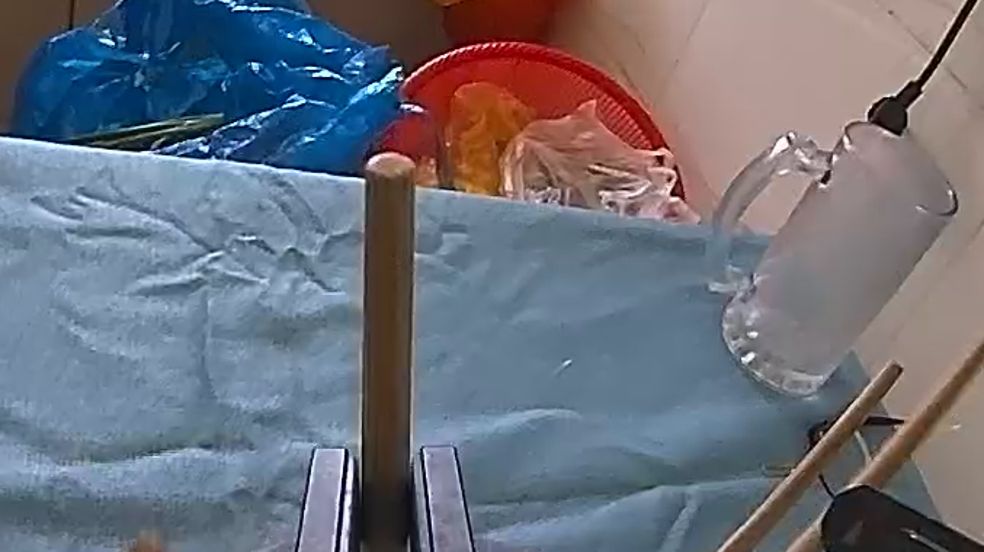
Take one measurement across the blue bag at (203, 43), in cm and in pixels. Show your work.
True span ≈ 28.2 cm
Edge pixels: (73, 29), (400, 66)
Apparent span = √((400 − 73)² + (66 − 29)²) = 329 px
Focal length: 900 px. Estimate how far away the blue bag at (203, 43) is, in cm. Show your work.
Distance = focal length × true span ÷ apparent span = 900 × 28.2 ÷ 329 = 77.1 cm
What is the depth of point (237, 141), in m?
0.65
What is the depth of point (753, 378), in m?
0.49
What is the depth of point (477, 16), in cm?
117.3
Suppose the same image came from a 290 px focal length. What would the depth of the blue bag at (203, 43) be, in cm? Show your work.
Distance = focal length × true span ÷ apparent span = 290 × 28.2 ÷ 329 = 24.9 cm
